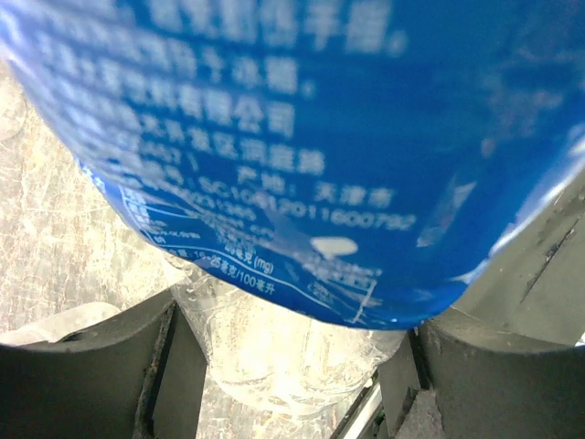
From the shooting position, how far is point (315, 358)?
0.341 ft

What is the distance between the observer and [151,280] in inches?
15.20

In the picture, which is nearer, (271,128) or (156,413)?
(271,128)

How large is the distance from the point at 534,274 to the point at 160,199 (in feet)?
1.11

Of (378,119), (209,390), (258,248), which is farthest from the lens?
(209,390)

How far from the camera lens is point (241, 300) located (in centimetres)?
9.9

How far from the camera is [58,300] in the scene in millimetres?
412

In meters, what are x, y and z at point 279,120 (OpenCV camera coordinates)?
(-0.002, -0.013, 0.046)

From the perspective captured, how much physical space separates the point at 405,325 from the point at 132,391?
0.193ft

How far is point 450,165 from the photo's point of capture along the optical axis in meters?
0.05

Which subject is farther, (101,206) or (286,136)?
(101,206)

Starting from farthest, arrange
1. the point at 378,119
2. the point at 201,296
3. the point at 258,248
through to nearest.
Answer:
the point at 201,296, the point at 258,248, the point at 378,119

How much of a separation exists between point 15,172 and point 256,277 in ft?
1.56

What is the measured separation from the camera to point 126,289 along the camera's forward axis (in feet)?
1.29

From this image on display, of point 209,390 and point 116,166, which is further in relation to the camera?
point 209,390

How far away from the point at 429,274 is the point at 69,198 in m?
0.44

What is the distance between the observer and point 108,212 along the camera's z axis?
39.2 cm

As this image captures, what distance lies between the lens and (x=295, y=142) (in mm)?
47

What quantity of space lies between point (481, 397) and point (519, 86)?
0.170 feet

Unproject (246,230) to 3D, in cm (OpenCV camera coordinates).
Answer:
(-0.9, 0.2, 6.2)

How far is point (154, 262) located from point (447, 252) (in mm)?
374

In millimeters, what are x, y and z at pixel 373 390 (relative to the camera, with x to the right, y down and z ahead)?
(73, 165, 345)

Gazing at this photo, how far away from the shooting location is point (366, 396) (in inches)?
13.66
